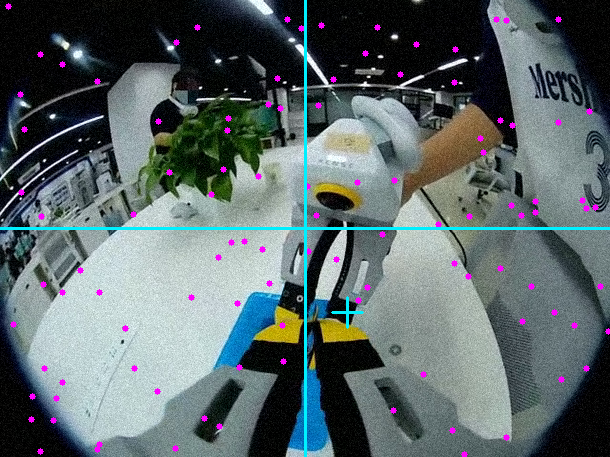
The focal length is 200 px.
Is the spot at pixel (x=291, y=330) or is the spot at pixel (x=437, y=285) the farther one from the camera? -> spot at pixel (x=437, y=285)
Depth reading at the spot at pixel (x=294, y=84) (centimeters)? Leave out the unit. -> 513.8
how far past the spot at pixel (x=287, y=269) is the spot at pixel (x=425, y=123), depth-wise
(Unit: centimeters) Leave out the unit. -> 399.6
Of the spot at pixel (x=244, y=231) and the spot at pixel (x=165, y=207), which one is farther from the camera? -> spot at pixel (x=165, y=207)
